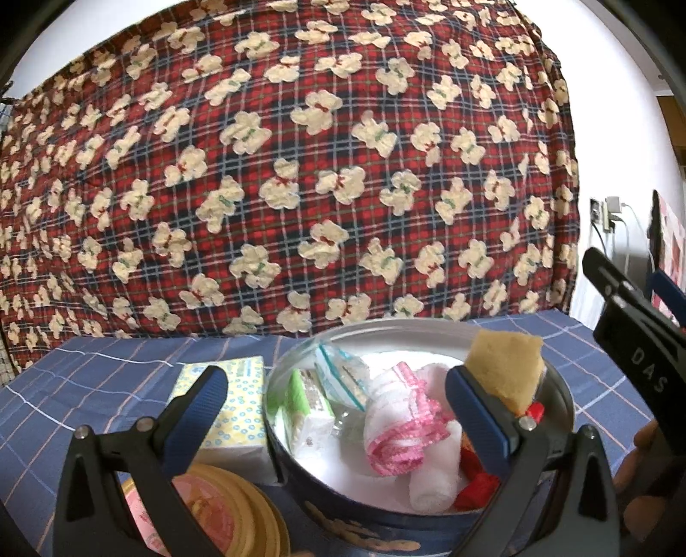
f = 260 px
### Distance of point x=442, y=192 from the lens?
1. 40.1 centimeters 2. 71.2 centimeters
1

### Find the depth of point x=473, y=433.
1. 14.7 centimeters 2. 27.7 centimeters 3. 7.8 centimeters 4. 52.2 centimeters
3

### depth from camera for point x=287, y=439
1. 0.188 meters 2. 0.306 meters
1

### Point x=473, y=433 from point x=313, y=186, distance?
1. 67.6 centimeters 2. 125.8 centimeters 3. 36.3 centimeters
3

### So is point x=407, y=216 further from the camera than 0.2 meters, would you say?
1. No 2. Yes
2

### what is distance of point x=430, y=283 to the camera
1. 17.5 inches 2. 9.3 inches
1

